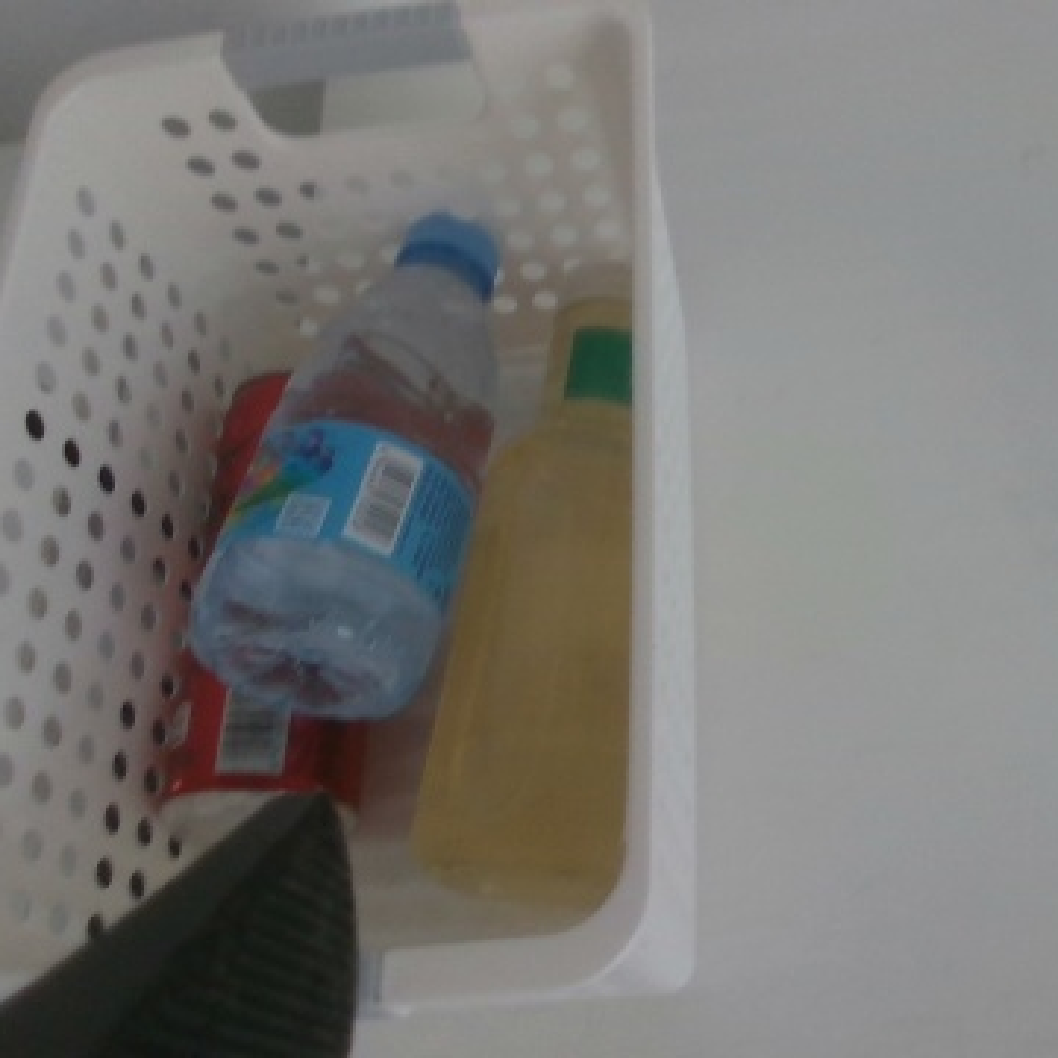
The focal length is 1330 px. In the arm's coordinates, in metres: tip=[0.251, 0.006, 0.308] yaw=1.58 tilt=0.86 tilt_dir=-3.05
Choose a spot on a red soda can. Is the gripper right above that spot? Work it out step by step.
Red soda can: pixel (236, 759)
Where the gripper would land: below the picture
Gap right in the picture ≈ -0.171 m
Gap up in the picture ≈ 0.099 m
Picture right, in the arm's axes = (cos(yaw), sin(yaw)) = (cos(1.58), sin(1.58)) = (-0.009, 1.000)
Picture up, in the arm's axes = (-sin(yaw), cos(yaw)) = (-1.000, -0.009)
Move = gap right × picture right + gap up × picture up = -0.171 × (-0.009, 1.000) + 0.099 × (-1.000, -0.009) = (-0.097, -0.172) m
Goal = tip + move = (0.251, 0.006) + (-0.097, -0.172) = (0.154, -0.166) m
Distance to move = √((-0.097)² + (-0.172)²) = 0.197 m
Lined up (within 0.02 m)? 0.197 ≥ 0.02, so no
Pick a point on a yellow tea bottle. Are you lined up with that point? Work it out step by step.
Yellow tea bottle: pixel (530, 692)
Where the gripper would land: below the picture
Gap right in the picture ≈ -0.085 m
Gap up in the picture ≈ 0.112 m
Picture right, in the arm's axes = (cos(yaw), sin(yaw)) = (cos(1.58), sin(1.58)) = (-0.009, 1.000)
Picture up, in the arm's axes = (-sin(yaw), cos(yaw)) = (-1.000, -0.009)
Move = gap right × picture right + gap up × picture up = -0.085 × (-0.009, 1.000) + 0.112 × (-1.000, -0.009) = (-0.111, -0.086) m
Goal = tip + move = (0.251, 0.006) + (-0.111, -0.086) = (0.140, -0.080) m
Distance to move = √((-0.111)² + (-0.086)²) = 0.140 m
Lined up (within 0.02 m)? 0.140 ≥ 0.02, so no
